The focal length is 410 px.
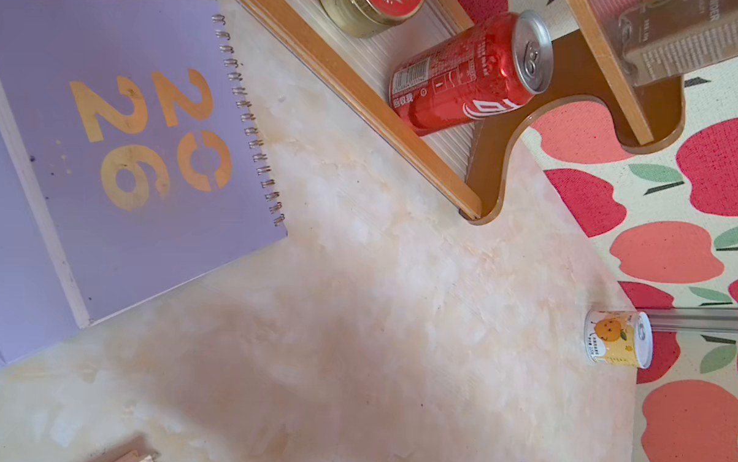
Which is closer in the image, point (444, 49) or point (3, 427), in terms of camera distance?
point (3, 427)

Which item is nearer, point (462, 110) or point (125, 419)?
point (125, 419)

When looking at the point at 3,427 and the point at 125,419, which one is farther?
the point at 125,419

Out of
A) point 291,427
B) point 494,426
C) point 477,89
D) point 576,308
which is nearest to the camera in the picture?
point 291,427

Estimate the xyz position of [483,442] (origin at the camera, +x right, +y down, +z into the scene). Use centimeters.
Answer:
(11.5, 20.9, 45.2)

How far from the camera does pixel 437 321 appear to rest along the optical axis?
1.365ft

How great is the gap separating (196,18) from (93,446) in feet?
0.781

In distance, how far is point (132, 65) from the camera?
8.36 inches

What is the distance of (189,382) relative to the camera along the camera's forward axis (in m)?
0.227

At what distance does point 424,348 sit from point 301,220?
176 millimetres

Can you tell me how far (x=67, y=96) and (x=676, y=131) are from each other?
42.3 centimetres

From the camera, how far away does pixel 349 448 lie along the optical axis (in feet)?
1.030

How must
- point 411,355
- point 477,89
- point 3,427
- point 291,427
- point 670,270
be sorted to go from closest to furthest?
point 3,427, point 291,427, point 477,89, point 411,355, point 670,270

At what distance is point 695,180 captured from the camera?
652 mm

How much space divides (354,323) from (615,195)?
53.8cm

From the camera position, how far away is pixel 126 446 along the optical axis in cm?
19.7

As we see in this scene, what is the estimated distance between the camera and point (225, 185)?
0.805 feet

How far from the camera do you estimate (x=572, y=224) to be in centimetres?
70.0

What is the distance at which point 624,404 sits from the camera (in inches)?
30.85

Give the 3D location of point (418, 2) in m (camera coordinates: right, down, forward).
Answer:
(0.036, -0.175, 0.364)

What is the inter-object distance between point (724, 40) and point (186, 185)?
359mm

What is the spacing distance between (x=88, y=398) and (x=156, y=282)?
65 mm

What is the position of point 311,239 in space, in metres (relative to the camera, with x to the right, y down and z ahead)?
(-0.046, 0.007, 0.310)
